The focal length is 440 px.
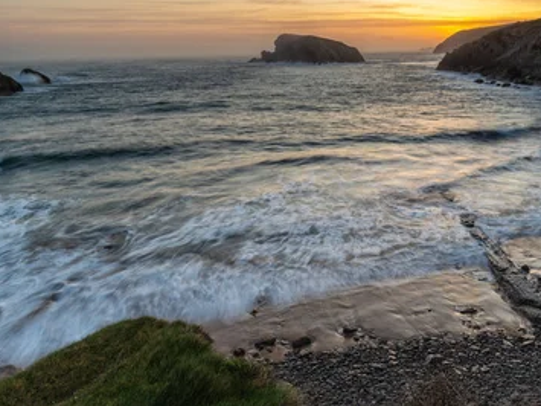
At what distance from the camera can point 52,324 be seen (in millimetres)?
9499

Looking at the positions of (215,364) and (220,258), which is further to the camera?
(220,258)

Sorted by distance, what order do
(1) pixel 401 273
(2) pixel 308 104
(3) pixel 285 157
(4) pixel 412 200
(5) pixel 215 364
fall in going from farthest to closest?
(2) pixel 308 104 > (3) pixel 285 157 > (4) pixel 412 200 > (1) pixel 401 273 > (5) pixel 215 364

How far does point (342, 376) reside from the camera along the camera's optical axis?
21.5 feet

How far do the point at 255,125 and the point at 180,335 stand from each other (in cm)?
2533

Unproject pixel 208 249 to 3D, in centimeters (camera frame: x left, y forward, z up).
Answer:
(158, 1204, -120)

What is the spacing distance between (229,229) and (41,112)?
35.1 metres

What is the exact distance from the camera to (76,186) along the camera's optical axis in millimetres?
18927

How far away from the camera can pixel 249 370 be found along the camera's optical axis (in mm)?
5527

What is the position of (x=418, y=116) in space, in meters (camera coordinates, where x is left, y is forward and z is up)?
(-11.32, 31.73, 6.58)

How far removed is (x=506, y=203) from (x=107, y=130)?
26.1 metres

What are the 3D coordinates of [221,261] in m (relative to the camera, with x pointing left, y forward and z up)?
(1.15, 11.26, -1.43)

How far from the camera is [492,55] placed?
6359cm

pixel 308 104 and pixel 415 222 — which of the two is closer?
pixel 415 222

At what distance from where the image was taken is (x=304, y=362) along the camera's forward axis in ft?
23.1

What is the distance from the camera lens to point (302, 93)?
167 feet

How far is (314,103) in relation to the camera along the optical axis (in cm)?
4213

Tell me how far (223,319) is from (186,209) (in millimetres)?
6913

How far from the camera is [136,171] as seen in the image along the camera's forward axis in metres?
20.7

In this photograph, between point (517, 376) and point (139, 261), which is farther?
point (139, 261)

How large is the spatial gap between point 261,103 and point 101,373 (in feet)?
128

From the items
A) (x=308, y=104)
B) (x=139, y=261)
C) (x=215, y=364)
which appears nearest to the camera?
(x=215, y=364)

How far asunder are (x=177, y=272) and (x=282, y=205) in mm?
4849
